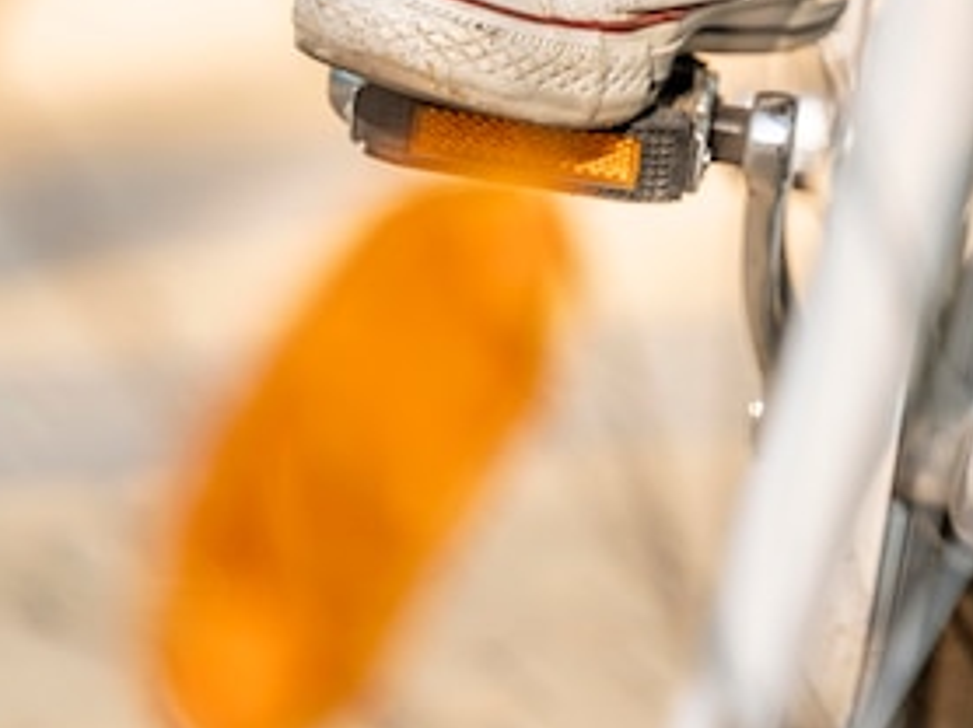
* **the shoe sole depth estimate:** 1.49 m
